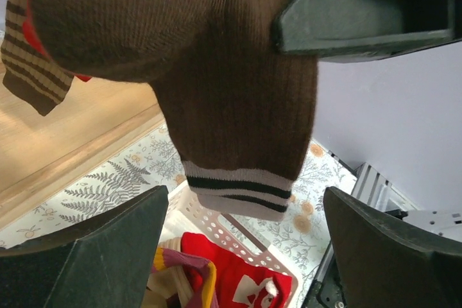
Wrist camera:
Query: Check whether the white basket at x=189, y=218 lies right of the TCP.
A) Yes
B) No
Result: B)
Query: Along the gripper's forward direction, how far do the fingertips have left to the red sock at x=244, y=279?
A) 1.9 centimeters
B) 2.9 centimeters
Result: B)
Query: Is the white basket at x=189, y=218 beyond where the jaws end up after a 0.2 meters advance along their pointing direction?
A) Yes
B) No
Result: B)
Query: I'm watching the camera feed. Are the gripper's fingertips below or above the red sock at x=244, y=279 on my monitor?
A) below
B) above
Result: B)
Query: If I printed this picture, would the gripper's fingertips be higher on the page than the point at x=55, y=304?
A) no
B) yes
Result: B)
